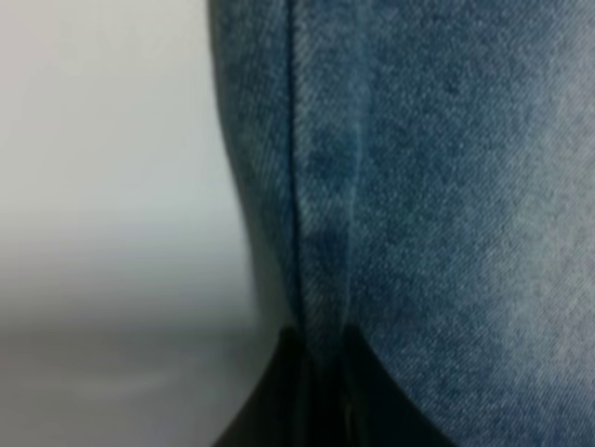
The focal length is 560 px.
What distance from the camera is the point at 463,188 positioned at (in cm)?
11.6

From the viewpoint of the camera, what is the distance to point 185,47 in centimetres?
9.9

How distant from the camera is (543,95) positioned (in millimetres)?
114

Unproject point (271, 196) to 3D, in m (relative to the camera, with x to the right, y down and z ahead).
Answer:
(-0.005, -0.005, 0.107)

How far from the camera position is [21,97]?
0.096 metres

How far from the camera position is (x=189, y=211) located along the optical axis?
10.9 centimetres

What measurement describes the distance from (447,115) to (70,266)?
7.8 cm

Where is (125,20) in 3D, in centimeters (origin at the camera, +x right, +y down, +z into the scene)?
(-2.9, -3.4, 9.6)

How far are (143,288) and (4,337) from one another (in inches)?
1.08

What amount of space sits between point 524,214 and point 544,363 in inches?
1.49

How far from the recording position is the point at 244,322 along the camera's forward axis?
119 millimetres

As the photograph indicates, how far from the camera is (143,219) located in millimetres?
108

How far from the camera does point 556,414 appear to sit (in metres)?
0.138

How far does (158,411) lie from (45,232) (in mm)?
45

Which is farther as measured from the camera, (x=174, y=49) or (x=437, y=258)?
(x=437, y=258)

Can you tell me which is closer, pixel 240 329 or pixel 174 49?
pixel 174 49

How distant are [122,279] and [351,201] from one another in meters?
0.047

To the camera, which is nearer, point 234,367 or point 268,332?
point 234,367

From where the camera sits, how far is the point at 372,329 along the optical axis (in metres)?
0.120

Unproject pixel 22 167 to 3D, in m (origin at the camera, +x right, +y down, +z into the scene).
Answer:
(-0.048, -0.010, 0.100)

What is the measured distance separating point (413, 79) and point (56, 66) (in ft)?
0.208
